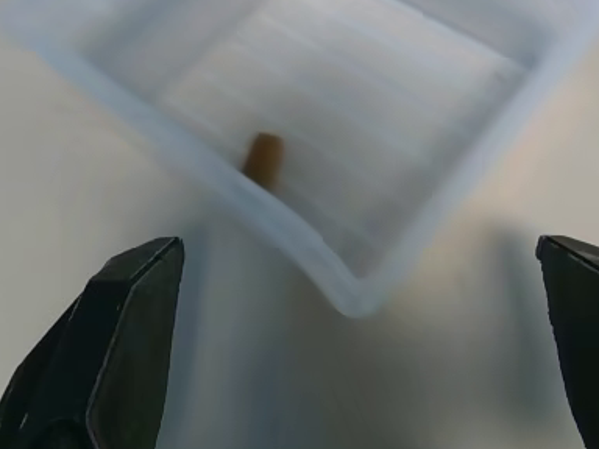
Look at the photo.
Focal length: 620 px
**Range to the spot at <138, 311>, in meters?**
0.097 meters

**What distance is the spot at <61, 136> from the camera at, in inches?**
7.8 inches

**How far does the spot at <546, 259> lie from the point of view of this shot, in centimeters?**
12.2 centimeters

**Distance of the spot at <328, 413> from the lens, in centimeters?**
14.5 centimeters

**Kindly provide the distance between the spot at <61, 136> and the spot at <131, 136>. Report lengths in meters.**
0.024 meters

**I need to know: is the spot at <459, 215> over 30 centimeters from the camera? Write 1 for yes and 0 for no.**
0

